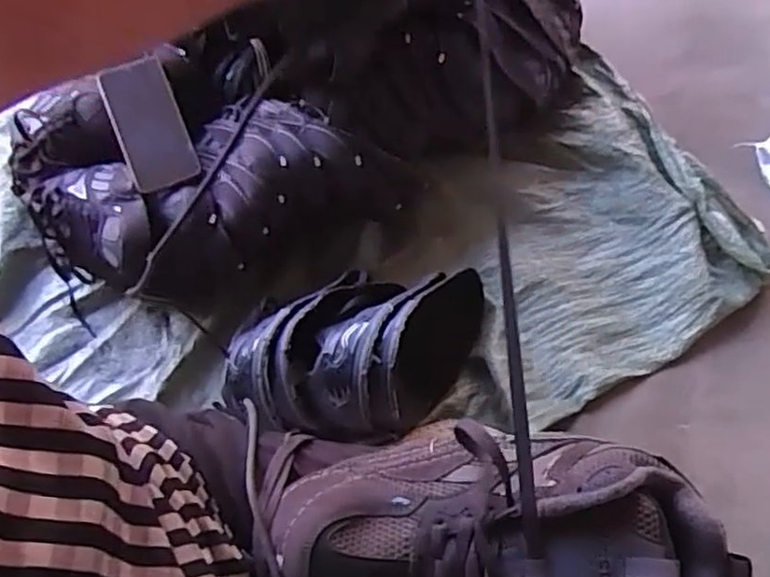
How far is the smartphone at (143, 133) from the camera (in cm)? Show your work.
Edges: (124, 63), (172, 186)
Actual size across the view ≈ 15.5 cm
Size in the image = √((172 − 124)² + (186 − 63)²) = 132 px
Focal length ≈ 680 px
Distance from the camera = focal length × actual size / size in the image = 680 × 15.5 / 132 = 79.8 cm
